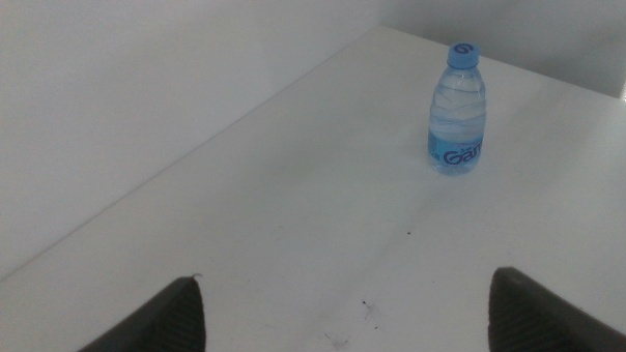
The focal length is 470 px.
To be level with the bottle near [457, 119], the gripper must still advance 41cm.
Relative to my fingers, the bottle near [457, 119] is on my right.
